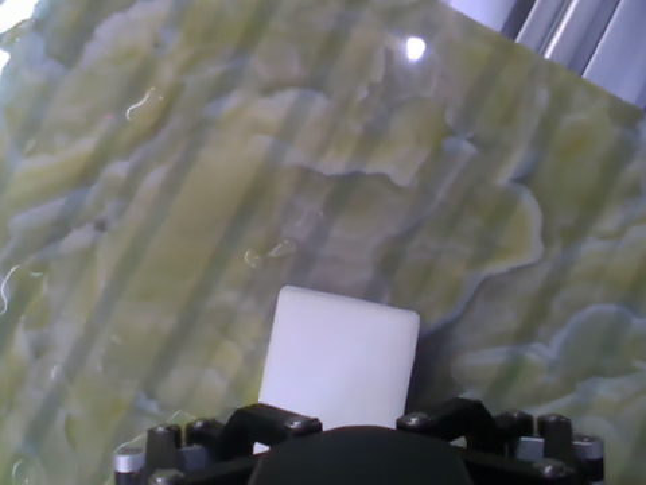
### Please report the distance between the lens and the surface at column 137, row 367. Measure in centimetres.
32.3

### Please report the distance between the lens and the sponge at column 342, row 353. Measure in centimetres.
28.7

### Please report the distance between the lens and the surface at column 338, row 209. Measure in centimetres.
31.8

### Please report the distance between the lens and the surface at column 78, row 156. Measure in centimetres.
32.8

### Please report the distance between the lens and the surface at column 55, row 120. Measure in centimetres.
32.9

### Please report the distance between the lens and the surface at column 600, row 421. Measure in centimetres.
30.6

